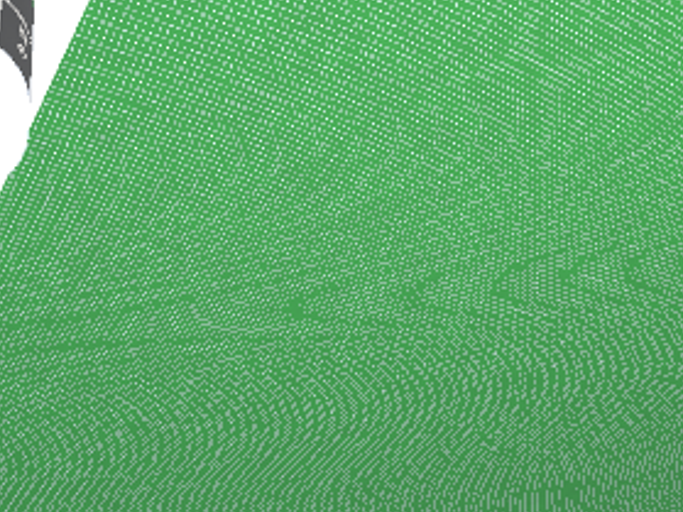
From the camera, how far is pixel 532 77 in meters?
1.659

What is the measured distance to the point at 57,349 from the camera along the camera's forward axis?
1.846m

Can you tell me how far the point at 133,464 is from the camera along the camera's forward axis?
2.283m

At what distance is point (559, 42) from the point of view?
1.615 metres

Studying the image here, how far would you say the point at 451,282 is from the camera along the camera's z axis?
206.7 cm

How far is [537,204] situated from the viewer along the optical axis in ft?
6.370
